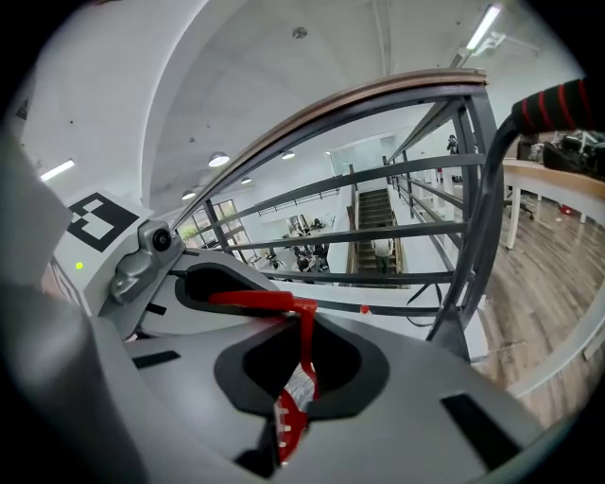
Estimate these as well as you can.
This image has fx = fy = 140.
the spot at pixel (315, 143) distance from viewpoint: 556.1cm
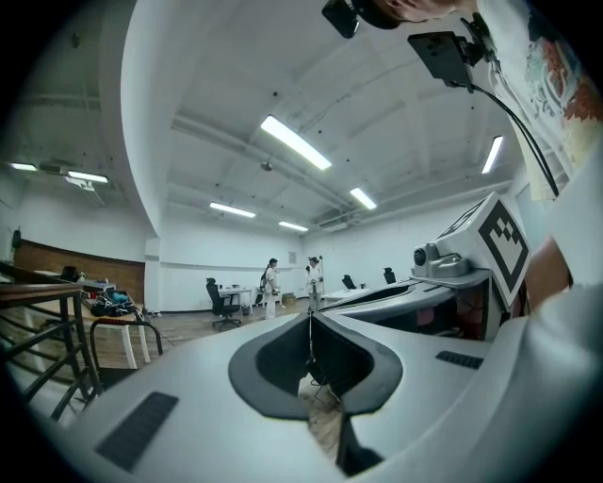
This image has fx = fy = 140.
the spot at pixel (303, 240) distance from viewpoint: 675.1cm
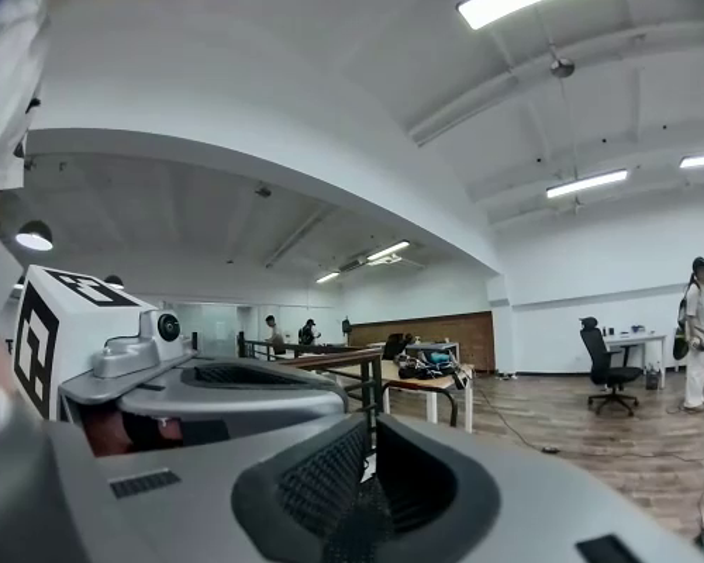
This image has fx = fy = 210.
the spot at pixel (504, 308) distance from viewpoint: 377.3cm
